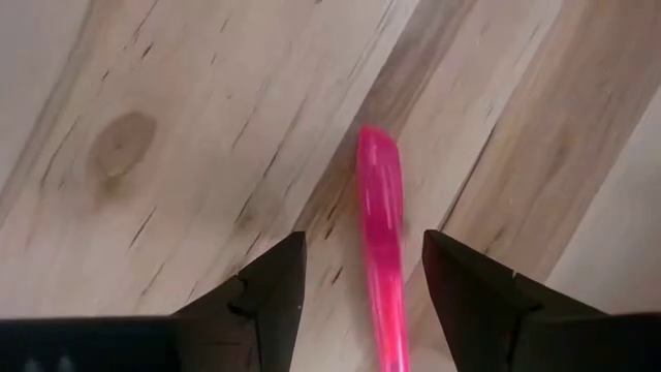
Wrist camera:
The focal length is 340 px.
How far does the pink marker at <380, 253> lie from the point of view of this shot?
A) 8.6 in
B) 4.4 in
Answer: B
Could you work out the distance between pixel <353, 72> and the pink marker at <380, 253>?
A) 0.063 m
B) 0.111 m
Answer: A
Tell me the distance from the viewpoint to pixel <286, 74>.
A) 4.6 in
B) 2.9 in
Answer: A
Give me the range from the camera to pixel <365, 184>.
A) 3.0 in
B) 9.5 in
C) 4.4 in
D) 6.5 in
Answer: C
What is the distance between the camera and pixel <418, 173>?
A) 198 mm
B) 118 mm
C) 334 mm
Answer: B
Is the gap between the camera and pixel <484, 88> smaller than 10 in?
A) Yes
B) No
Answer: A
